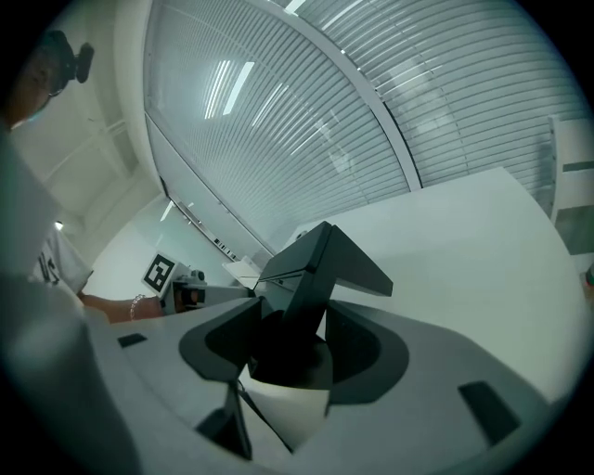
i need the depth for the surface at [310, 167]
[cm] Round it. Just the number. 50
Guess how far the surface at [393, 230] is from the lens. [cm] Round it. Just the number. 30
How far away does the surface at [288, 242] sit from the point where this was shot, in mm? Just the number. 655
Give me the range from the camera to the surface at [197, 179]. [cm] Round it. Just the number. 94
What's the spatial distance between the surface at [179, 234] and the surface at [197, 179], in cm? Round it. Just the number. 215
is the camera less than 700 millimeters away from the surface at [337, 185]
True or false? true
